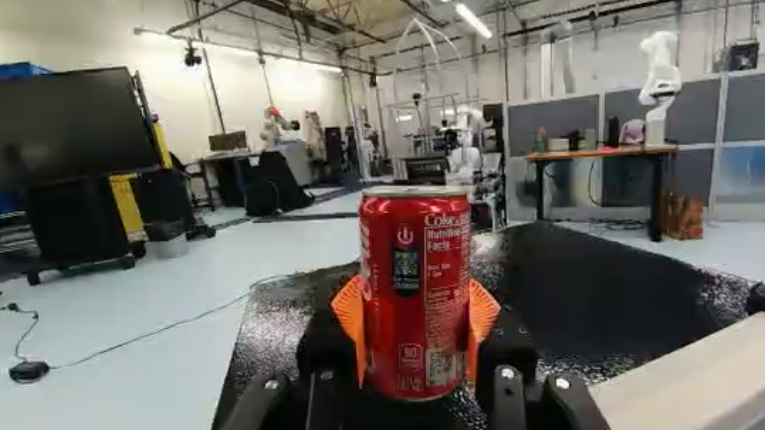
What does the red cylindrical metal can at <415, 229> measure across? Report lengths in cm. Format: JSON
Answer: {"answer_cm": 5.3}
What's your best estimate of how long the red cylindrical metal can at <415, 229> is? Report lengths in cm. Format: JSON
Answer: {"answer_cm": 10.6}
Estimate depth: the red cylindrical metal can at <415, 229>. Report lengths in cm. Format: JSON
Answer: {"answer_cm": 15.8}
